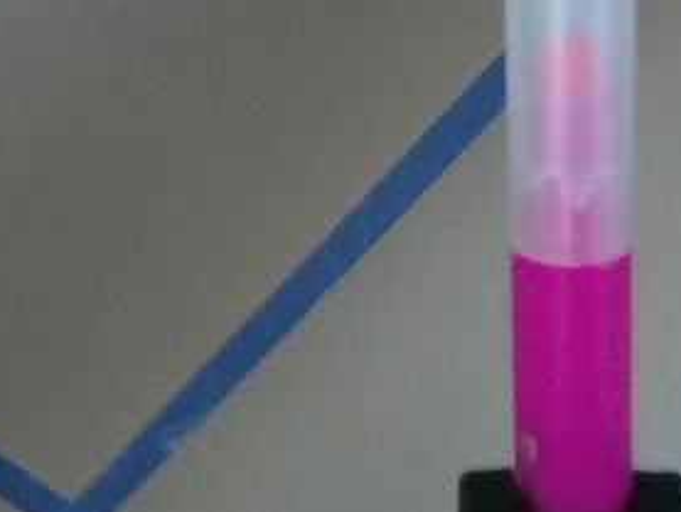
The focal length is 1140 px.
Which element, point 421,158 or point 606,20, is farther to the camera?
point 421,158

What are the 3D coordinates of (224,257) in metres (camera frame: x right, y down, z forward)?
(-0.027, 0.000, 0.282)

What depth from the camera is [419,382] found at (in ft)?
0.96

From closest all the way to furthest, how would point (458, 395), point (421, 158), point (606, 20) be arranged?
1. point (606, 20)
2. point (421, 158)
3. point (458, 395)

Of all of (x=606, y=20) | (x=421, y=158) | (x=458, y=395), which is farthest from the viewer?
(x=458, y=395)

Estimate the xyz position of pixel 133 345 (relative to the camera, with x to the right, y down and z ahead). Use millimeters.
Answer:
(-50, 21, 293)

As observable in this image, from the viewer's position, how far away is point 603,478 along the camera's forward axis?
146 millimetres

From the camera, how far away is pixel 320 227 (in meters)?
0.28

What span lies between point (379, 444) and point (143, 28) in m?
0.12

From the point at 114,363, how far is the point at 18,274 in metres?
0.03

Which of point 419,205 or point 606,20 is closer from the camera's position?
point 606,20

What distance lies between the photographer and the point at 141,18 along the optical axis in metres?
0.26

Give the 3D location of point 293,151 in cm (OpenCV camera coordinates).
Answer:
(-1.1, -2.4, 27.0)

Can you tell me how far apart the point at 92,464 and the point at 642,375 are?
5.57 inches

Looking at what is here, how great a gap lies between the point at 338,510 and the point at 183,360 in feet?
0.19

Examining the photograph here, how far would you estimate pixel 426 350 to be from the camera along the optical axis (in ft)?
0.95

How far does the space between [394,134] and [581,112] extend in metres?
0.13

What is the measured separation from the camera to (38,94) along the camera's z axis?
26.7 cm

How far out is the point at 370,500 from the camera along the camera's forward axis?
1.011 feet

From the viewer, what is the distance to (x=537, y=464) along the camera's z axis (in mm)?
148

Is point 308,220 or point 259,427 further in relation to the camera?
point 259,427

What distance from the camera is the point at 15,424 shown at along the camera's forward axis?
303 mm
